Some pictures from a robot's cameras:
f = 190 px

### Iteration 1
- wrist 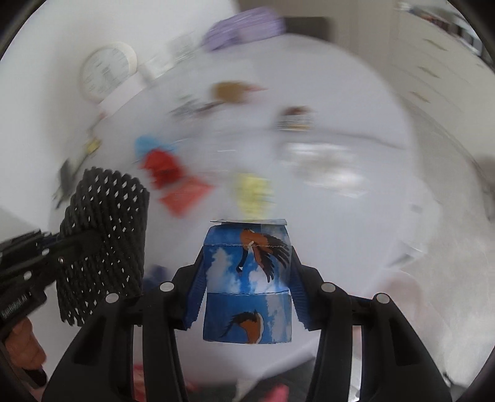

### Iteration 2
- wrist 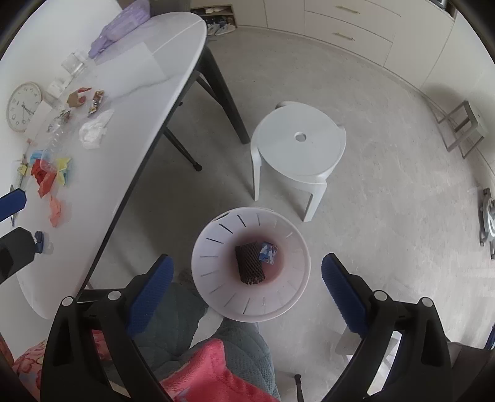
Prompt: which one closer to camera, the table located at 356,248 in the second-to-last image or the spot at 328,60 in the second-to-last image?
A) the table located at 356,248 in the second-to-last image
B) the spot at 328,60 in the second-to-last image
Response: A)

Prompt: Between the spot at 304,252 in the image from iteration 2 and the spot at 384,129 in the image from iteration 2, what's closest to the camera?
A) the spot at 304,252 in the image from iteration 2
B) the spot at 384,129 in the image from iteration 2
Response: A)


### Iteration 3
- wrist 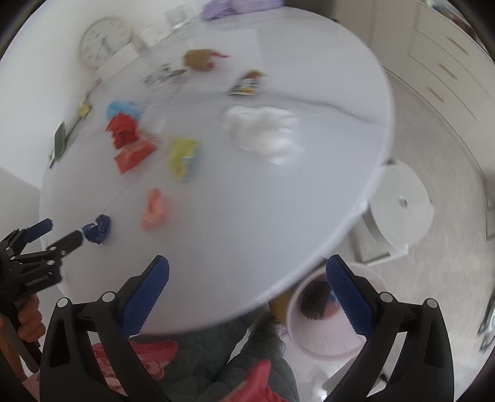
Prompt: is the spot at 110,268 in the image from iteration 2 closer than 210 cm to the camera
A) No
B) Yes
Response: B)

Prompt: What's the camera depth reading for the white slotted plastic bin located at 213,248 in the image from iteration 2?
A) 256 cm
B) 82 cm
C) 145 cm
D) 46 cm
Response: D)

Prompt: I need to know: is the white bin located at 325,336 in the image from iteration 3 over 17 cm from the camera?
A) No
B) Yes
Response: B)

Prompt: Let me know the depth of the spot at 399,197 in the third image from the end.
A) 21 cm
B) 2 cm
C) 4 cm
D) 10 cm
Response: A)

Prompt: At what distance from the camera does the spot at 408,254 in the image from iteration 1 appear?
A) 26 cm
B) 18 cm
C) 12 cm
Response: B)

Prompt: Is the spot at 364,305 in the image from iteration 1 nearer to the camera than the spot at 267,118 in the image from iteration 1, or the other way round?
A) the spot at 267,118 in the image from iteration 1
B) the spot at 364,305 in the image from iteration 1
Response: B)

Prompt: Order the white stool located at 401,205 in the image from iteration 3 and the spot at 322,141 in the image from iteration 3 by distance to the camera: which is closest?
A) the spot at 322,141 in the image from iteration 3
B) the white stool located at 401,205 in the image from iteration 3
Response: A)

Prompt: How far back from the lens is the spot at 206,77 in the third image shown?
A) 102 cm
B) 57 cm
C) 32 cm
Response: C)

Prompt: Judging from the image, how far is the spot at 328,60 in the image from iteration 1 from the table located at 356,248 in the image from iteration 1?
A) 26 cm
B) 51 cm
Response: B)

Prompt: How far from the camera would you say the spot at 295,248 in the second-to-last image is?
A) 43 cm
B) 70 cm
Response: A)

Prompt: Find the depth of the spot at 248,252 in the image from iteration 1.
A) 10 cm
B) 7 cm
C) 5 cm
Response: A)

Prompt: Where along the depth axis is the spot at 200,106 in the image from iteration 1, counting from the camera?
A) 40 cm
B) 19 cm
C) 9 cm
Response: A)

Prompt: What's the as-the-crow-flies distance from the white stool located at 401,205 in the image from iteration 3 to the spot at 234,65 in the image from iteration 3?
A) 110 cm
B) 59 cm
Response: B)

